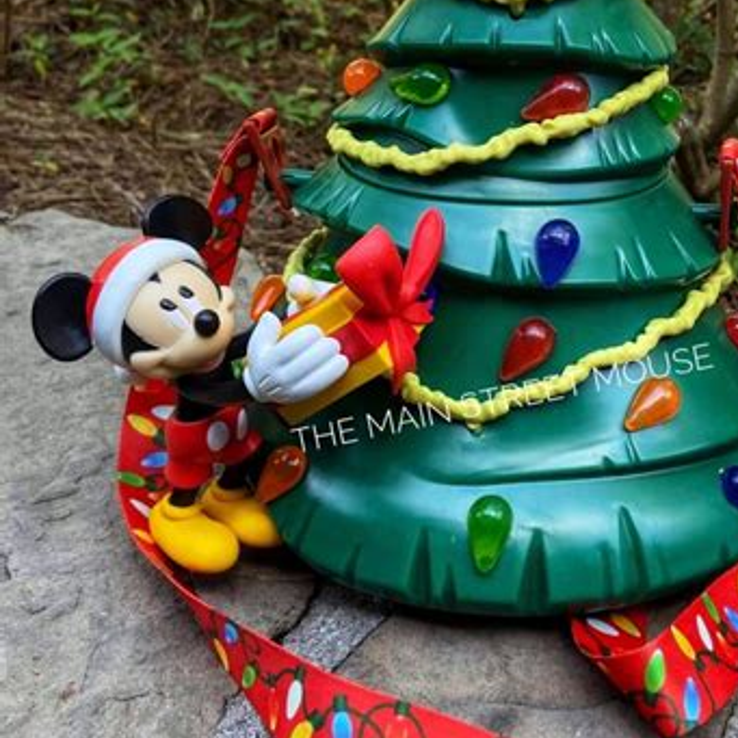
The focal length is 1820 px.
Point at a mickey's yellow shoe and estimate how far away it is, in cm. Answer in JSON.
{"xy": [193, 537], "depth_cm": 60.1}
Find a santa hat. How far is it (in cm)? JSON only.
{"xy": [128, 286], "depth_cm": 55.8}
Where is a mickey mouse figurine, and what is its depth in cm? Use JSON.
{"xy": [202, 369], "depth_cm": 57.7}
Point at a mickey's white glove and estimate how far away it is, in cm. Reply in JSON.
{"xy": [291, 362], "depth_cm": 54.6}
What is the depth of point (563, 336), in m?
0.594
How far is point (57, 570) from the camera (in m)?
0.624
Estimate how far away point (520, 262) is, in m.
0.587
